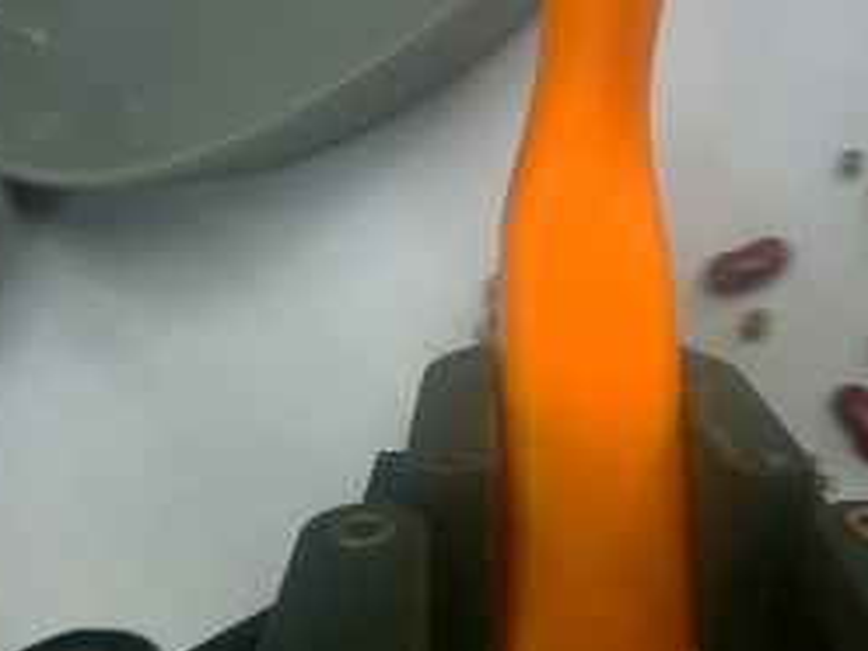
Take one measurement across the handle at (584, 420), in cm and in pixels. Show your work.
Actual span: about 2.0 cm
Edge pixels: (505, 420), (680, 420)
Apparent span = 680 - 505 = 175 px
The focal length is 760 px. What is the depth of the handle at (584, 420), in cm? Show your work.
Depth = focal length * actual span / apparent span = 760 * 2.0 / 175 = 8.7 cm
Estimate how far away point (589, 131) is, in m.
0.080
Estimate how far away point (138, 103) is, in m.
0.208
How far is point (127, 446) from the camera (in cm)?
18.1
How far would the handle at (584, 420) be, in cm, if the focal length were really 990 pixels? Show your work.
Depth = focal length * actual span / apparent span = 990 * 2.0 / 175 = 11.3 cm
